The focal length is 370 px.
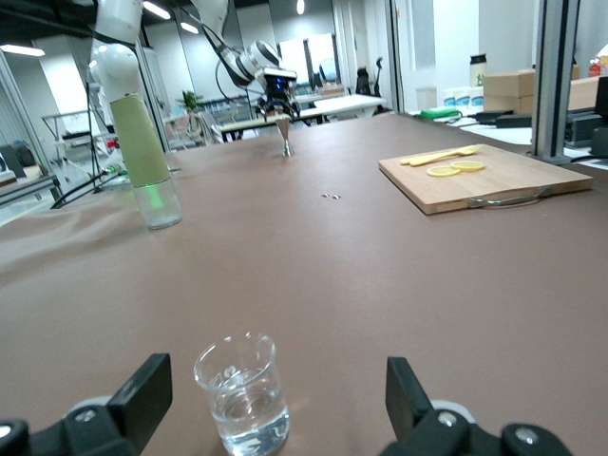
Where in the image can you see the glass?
[242,392]

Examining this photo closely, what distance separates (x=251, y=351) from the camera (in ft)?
0.81

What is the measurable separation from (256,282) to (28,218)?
2.443 ft

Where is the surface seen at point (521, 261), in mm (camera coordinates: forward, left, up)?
(369, -217, -33)

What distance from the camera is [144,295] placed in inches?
17.20

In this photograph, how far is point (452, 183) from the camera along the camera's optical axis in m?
0.58

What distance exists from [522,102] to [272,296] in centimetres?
110.5

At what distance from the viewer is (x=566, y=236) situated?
1.323 ft

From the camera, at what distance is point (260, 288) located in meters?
0.41

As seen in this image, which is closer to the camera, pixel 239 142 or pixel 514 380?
pixel 514 380

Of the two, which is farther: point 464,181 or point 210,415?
point 464,181

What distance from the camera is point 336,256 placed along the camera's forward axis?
1.487ft

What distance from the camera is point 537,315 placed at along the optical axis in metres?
0.29

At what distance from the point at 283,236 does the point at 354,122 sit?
1.29 metres

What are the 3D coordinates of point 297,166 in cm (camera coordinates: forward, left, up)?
(98.0, 2.2, 16.7)

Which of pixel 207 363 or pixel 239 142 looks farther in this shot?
pixel 239 142

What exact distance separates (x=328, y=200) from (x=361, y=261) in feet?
0.83

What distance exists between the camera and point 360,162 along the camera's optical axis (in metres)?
0.91
